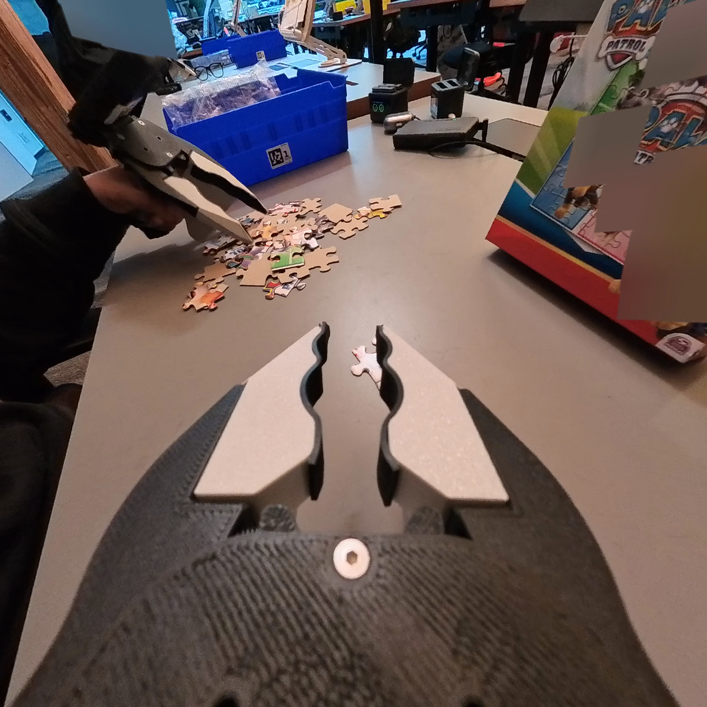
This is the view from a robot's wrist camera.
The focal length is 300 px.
Operator: Tell me if point column 644, row 580 is nearer to the camera than 60 millimetres. Format: JSON
Robot: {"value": false}
Operator: Compare the depth of point column 29, row 77 and point column 137, row 139. Which is farther? Format: JSON
Robot: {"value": "point column 29, row 77"}
Operator: Can you tell how far point column 430, row 189 is from the camera in mm? Format: JSON
Robot: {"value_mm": 408}
Operator: Give an estimate of the distance between point column 516, row 378 and point column 131, row 263. (Unit: mm) Format: JSON
Robot: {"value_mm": 482}
